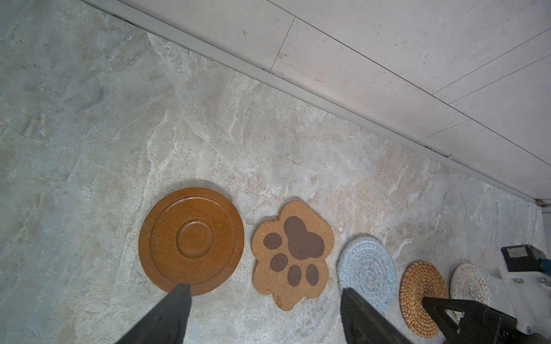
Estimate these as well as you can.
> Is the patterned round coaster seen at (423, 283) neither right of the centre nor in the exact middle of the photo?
No
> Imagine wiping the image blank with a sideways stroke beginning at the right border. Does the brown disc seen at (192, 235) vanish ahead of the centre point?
No
